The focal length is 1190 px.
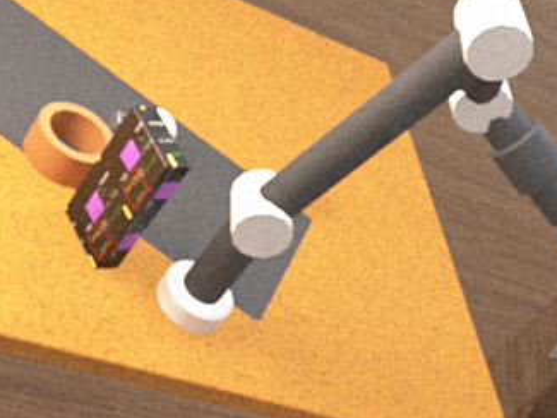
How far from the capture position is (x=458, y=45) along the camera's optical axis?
118.3cm

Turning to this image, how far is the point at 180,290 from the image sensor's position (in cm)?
139.4

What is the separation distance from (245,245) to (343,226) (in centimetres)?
43.4

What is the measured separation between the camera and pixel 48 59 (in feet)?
5.314

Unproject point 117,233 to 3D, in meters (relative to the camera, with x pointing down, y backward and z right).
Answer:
(0.028, -1.354, -0.183)

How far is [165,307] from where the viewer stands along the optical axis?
1398 millimetres

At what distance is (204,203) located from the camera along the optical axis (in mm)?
1593

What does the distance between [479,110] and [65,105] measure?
0.516 m

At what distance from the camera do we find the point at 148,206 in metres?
1.336

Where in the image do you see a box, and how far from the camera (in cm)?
(125, 187), 134.2 cm

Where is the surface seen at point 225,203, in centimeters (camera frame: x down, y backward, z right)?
(-0.8, -161.8, -7.2)

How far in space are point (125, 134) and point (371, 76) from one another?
2.817 ft

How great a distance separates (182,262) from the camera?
4.687ft

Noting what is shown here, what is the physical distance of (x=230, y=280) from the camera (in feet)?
4.521

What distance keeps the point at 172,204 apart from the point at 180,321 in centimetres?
21.1
